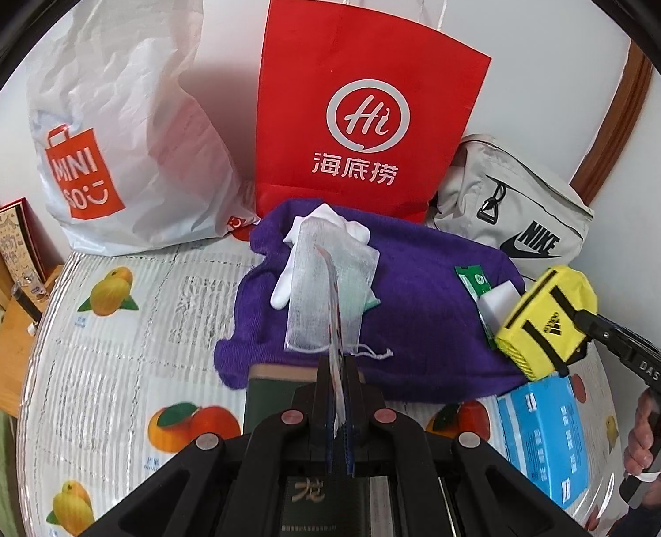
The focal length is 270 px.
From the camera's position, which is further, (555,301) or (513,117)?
(513,117)

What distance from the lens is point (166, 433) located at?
16.2 cm

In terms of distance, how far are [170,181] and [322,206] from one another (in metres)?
0.148

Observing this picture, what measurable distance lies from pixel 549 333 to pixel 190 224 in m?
0.364

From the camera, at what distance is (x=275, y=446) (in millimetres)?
62

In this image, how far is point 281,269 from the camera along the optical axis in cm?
24.3

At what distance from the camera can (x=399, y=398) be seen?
21.4 cm

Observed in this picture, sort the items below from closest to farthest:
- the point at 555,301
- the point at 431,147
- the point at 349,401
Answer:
the point at 349,401
the point at 555,301
the point at 431,147

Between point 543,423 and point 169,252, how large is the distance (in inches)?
17.39

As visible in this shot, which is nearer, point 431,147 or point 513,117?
point 431,147

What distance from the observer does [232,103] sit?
31.2cm

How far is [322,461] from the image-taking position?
6.0 centimetres

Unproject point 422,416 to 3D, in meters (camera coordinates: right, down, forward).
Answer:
(0.086, 0.136, 0.215)

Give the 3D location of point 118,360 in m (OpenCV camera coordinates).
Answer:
(-0.203, 0.081, 0.188)

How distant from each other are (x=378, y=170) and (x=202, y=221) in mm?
204

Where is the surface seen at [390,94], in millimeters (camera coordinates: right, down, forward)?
(57, -175, 226)

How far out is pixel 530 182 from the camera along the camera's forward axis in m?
0.314

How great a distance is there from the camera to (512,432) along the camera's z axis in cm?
19.6

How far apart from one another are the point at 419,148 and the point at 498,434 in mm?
327

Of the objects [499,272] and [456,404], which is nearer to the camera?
[456,404]

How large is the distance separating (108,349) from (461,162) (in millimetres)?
505

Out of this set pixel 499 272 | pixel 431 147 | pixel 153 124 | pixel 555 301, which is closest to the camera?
pixel 153 124

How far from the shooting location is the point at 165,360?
20.2 centimetres
